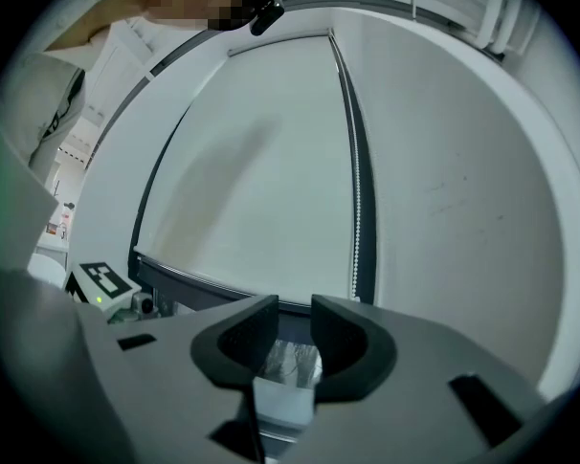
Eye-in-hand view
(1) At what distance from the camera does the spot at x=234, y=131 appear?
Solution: 36.3 centimetres
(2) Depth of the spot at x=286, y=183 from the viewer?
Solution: 29.2 centimetres
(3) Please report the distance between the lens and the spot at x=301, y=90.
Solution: 33.9 centimetres
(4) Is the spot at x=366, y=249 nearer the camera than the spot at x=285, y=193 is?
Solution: Yes
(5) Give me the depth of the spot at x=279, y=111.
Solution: 33.9 centimetres
